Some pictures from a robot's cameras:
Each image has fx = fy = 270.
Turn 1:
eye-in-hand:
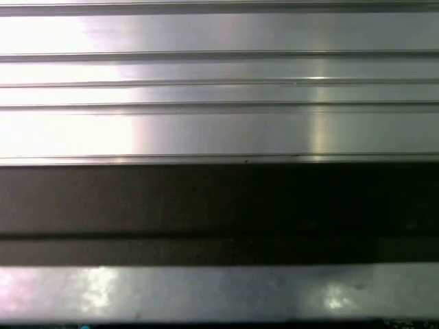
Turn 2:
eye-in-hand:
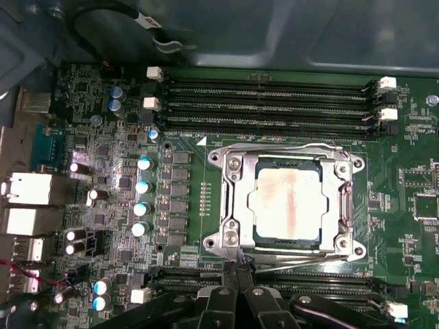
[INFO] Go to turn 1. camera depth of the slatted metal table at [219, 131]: 8.7 in.
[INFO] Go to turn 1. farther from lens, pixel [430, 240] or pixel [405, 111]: Pixel [405, 111].
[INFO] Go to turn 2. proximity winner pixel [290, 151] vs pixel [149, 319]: Pixel [149, 319].
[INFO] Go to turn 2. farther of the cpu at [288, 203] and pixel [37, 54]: The cpu at [288, 203].
